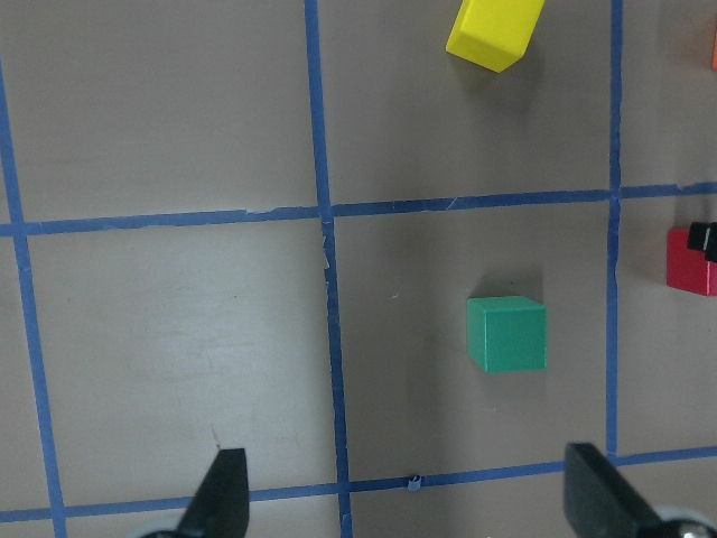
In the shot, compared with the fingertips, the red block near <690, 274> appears higher.
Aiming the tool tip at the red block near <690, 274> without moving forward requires 25.1 centimeters to the right and 2.6 centimeters up.
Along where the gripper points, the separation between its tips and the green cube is 23.2 centimeters.
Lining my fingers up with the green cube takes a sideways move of 9.5 centimeters to the right.
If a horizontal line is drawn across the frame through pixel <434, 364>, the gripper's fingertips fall below it.
